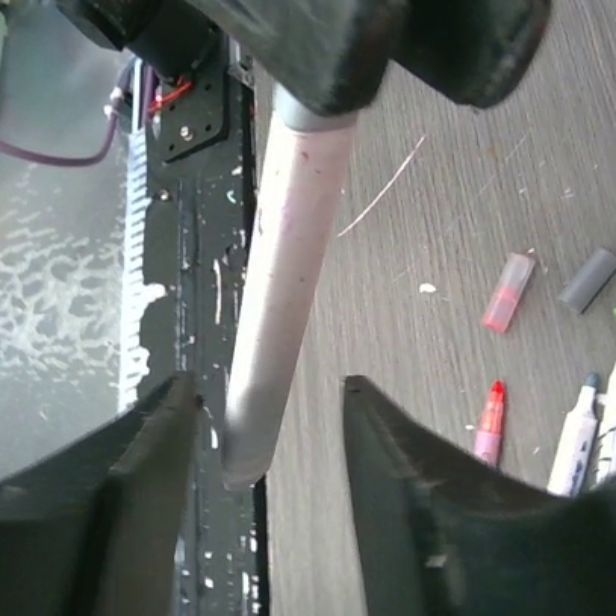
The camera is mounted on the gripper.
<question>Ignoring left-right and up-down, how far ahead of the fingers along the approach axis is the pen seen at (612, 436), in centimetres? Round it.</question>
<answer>4</answer>
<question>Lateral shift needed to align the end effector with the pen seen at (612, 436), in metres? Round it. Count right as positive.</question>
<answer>0.15</answer>
